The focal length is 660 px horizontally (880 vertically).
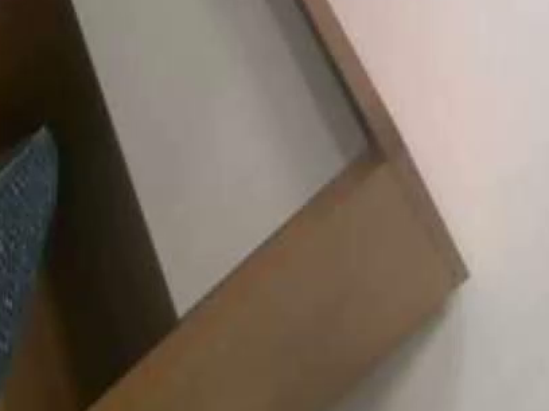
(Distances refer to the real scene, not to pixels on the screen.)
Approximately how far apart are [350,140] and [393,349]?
332mm

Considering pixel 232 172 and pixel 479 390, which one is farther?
pixel 479 390

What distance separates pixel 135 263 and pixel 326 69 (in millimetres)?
453

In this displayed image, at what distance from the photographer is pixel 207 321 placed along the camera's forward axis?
42.8 cm

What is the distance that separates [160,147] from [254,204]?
83mm

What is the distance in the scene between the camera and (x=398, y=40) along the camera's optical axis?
30.03 inches

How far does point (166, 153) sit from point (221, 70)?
59 millimetres

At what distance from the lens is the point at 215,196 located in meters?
0.439

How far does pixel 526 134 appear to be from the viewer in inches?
27.12

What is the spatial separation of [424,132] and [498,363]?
0.658 feet

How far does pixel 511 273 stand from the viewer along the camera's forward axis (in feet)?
2.197

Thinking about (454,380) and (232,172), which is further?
(454,380)

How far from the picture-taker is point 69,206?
84.1cm

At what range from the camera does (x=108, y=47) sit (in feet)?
1.638

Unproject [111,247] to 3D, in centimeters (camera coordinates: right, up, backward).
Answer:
(-20.6, -3.8, -82.8)

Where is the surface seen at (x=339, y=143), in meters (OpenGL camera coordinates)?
(0.041, 0.030, -0.409)

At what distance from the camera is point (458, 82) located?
72.7 centimetres

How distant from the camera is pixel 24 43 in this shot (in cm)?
73.0

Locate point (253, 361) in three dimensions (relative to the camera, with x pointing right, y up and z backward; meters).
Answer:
(-0.016, -0.089, -0.509)

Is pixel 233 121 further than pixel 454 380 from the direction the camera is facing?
No

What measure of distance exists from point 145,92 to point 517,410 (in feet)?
1.399
